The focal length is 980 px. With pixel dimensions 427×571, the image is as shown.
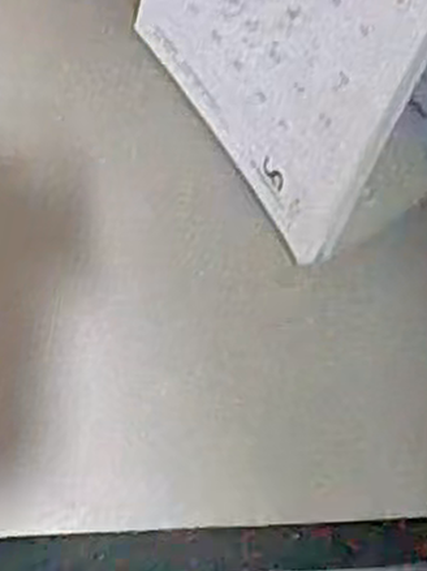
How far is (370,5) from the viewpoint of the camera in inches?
12.26

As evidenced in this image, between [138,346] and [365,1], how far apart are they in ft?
0.501

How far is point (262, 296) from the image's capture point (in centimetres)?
38.4

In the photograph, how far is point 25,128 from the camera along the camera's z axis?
0.422 meters

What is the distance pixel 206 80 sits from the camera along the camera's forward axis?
1.321ft

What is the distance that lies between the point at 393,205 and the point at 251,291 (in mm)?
65

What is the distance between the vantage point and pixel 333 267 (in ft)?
1.267

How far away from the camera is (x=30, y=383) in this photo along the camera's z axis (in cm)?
37.1

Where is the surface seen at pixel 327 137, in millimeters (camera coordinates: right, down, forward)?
(41, -54, 357)

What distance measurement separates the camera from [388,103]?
0.330 meters

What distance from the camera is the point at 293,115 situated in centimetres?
36.4

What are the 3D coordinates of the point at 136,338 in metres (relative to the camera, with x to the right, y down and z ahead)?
(-0.030, 0.020, 0.380)

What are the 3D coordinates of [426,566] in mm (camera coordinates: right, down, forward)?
(70, 92, 345)

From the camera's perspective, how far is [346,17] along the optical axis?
32.2 cm
